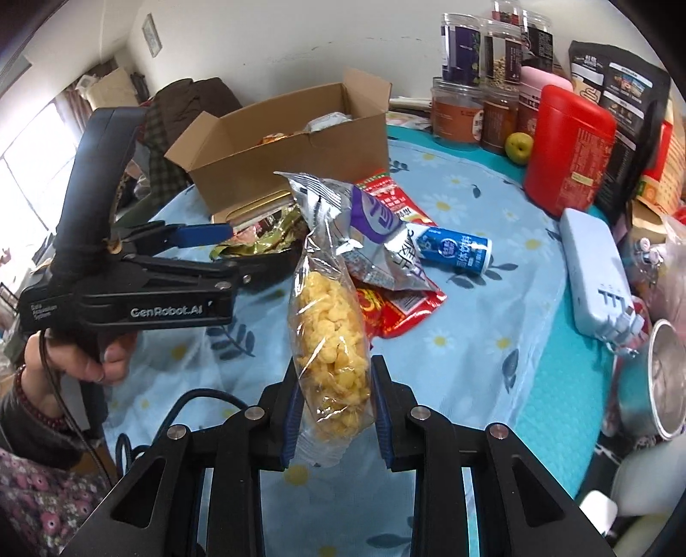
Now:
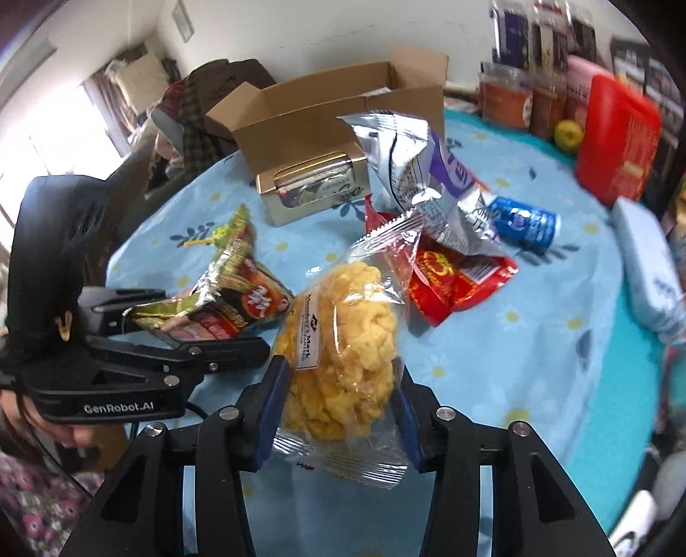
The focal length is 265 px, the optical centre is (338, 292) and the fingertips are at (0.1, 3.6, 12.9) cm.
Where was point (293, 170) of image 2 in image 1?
[244, 210]
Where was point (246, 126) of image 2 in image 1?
[200, 167]
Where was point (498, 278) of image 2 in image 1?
[426, 307]
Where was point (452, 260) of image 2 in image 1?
[381, 294]
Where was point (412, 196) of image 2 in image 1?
[336, 249]
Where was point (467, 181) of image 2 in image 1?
[393, 225]
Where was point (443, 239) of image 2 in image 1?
[370, 279]
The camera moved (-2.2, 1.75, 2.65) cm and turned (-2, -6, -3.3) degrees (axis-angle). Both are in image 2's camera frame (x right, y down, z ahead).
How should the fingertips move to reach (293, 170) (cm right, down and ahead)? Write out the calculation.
Same point in image 1: (244, 210)
Lens distortion: too large to triangulate
Depth by eye ≈ 22.0 cm
Right of the camera ≈ -4.0 cm
Down from the camera ≈ -11.1 cm
From the fingertips = (right, down, depth) - fingertips = (-4.0, -11.1, 22.0) - (0.1, 3.6, 12.9) = (-4.1, -14.7, 9.1) cm
Is that point where the fingertips would close? no
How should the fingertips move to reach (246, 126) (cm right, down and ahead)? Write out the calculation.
Same point in image 1: (200, 167)
Lens distortion: too large to triangulate
Depth by eye ≈ 22.4 cm
Right of the camera ≈ -9.6 cm
Down from the camera ≈ -17.3 cm
From the fingertips = (right, down, depth) - fingertips = (-9.6, -17.3, 22.4) - (0.1, 3.6, 12.9) = (-9.7, -20.9, 9.5) cm
Is that point where the fingertips would close? no
